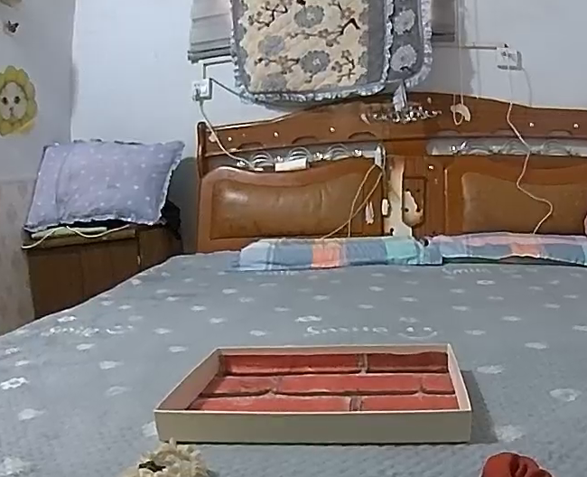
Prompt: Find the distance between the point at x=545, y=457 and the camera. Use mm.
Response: 445 mm from the camera.

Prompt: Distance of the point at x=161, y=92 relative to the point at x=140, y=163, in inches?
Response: Roughly 17.5 in.

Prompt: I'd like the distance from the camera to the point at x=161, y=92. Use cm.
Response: I'd say 254.8 cm.

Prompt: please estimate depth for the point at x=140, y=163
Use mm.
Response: It's roughly 2304 mm from the lens.

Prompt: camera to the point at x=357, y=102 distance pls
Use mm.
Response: Its depth is about 2331 mm.

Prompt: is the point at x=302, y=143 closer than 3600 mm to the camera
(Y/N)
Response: Y

